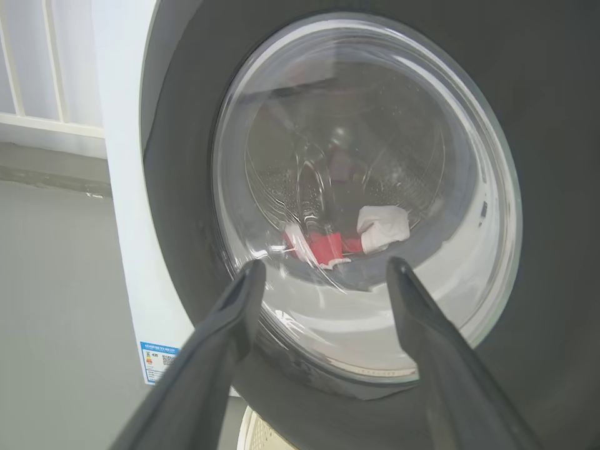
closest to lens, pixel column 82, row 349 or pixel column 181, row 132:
pixel column 181, row 132
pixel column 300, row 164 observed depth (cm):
46.7
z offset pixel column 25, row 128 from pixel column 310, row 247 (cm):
80.3
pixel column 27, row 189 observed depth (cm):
126.5
